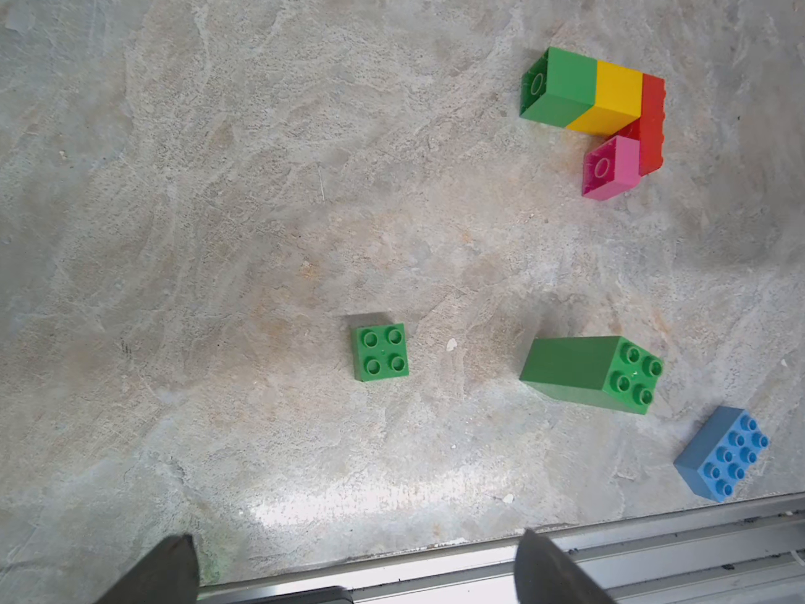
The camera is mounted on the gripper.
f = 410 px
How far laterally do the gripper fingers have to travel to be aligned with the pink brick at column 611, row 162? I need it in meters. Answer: right: 0.182 m
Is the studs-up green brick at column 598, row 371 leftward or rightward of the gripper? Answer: right
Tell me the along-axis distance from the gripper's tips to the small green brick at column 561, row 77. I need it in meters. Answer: 0.259 m
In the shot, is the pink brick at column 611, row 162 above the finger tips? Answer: yes
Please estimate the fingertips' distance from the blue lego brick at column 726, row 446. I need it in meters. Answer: 0.354 m
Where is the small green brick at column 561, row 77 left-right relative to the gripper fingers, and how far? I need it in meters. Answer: right: 0.141 m
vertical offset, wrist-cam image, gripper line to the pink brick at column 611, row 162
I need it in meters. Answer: up: 0.047 m
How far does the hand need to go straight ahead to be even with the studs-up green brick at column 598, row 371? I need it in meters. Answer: 0.131 m
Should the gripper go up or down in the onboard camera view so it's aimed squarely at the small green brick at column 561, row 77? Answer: up
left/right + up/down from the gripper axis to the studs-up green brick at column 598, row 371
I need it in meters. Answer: right: 0.135 m, down: 0.042 m
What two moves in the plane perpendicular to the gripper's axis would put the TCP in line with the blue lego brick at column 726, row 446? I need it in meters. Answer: right: 0.279 m, down: 0.132 m
